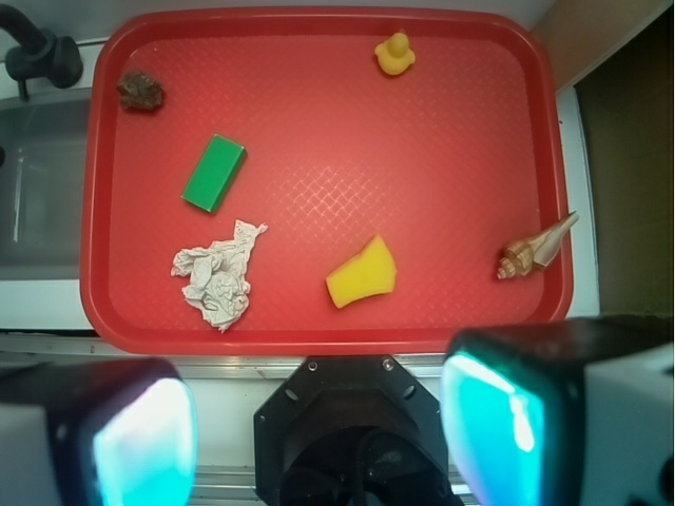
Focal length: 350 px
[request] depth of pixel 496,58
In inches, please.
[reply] Around 12.6 inches.
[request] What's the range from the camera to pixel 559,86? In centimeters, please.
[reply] 30.5 centimeters or so.
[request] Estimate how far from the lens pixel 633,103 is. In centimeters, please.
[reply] That's 25.9 centimeters.
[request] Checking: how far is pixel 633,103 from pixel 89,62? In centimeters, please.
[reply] I get 49.8 centimeters.
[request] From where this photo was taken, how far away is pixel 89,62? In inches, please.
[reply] I'd say 12.7 inches.
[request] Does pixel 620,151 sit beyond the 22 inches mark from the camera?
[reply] No
